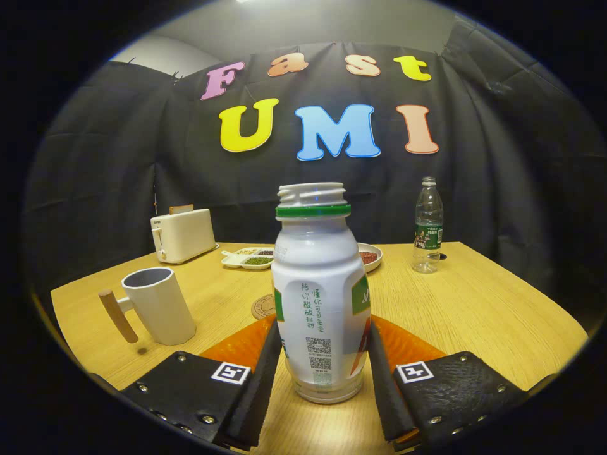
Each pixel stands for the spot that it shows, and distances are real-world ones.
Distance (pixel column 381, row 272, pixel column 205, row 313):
36.9 centimeters.
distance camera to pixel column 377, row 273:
41.6 centimeters.
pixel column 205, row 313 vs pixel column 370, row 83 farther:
Pixel column 370, row 83.
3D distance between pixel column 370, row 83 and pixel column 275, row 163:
60.5 centimeters.
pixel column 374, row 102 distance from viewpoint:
67.6 centimeters.
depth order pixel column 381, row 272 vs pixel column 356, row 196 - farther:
Pixel column 356, row 196.
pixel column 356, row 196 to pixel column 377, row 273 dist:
43.5 centimeters.
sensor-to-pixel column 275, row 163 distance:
81.5 centimeters.
